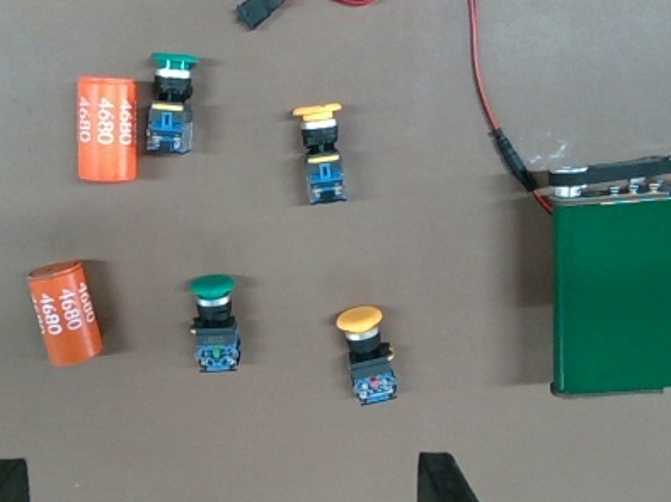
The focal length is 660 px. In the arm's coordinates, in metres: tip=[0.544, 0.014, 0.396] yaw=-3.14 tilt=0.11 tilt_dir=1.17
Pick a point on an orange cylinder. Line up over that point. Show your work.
Orange cylinder: pixel (57, 290)
Where the gripper would land: (278, 203)
Offset right in the picture ≈ -0.181 m
Offset up in the picture ≈ -0.064 m
Picture right, in the arm's axes = (cos(yaw), sin(yaw)) = (cos(-3.14), sin(-3.14)) = (-1.000, -0.002)
Picture up, in the arm's axes = (-sin(yaw), cos(yaw)) = (0.002, -1.000)
Move = offset right * picture right + offset up * picture up = -0.181 * (-1.000, -0.002) + (-0.064) * (0.002, -1.000) = (0.181, 0.064) m
New position = tip + move = (0.544, 0.014) + (0.181, 0.064) = (0.725, 0.078) m
Length of the move = sqrt(0.181^2 + 0.064^2) = 0.192 m
Lined up already (within 0.02 m)? 0.192 >= 0.02, so no
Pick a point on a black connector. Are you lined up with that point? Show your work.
Black connector: pixel (261, 5)
Where the gripper would land: (278, 203)
Offset right in the picture ≈ -0.012 m
Offset up in the picture ≈ 0.161 m
Picture right, in the arm's axes = (cos(yaw), sin(yaw)) = (cos(-3.14), sin(-3.14)) = (-1.000, -0.002)
Picture up, in the arm's axes = (-sin(yaw), cos(yaw)) = (0.002, -1.000)
Move = offset right * picture right + offset up * picture up = -0.012 * (-1.000, -0.002) + 0.161 * (0.002, -1.000) = (0.012, -0.161) m
New position = tip + move = (0.544, 0.014) + (0.012, -0.161) = (0.556, -0.147) m
Length of the move = sqrt(0.012^2 + (-0.161)^2) = 0.161 m
Lined up (within 0.02 m)? 0.161 >= 0.02, so no
